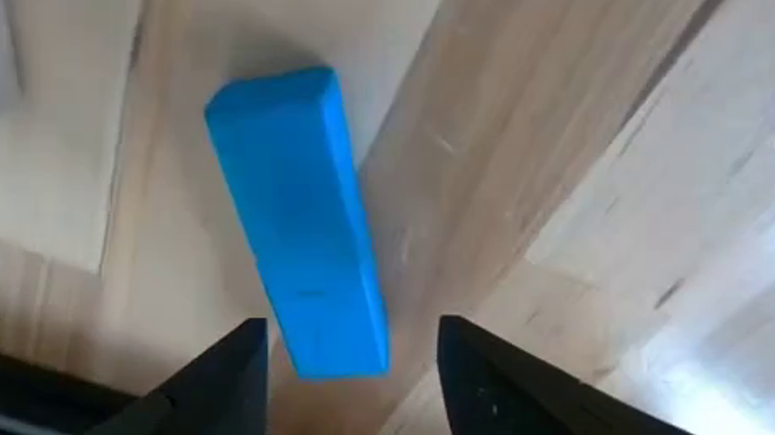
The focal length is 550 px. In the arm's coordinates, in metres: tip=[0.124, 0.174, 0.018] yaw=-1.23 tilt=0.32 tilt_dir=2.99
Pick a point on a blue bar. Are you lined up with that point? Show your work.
Blue bar: pixel (298, 220)
Going straight down, the gripper lands at: (367, 282)
Error right in the image ≈ -0.016 m
Error up in the image ≈ 0.016 m
Image right, in the arm's axes = (cos(yaw), sin(yaw)) = (cos(-1.23), sin(-1.23)) = (0.334, -0.942)
Image up, in the arm's axes = (-sin(yaw), cos(yaw)) = (0.942, 0.334)
Move = error right · image right + error up · image up = -0.016 · (0.334, -0.942) + 0.016 · (0.942, 0.334) = (0.010, 0.020) m
Goal = tip + move = (0.124, 0.174) + (0.010, 0.020) = (0.134, 0.194) m
Length of the move = √(0.010² + 0.020²) = 0.022 m
Lined up (within 0.02 m)? 0.022 ≥ 0.02, so no
